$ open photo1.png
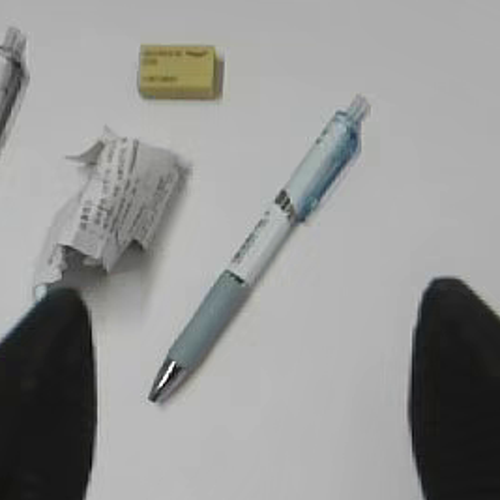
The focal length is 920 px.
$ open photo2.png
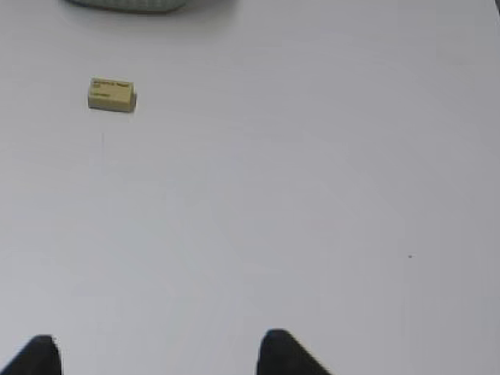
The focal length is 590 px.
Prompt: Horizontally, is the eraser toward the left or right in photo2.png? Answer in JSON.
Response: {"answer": "left"}

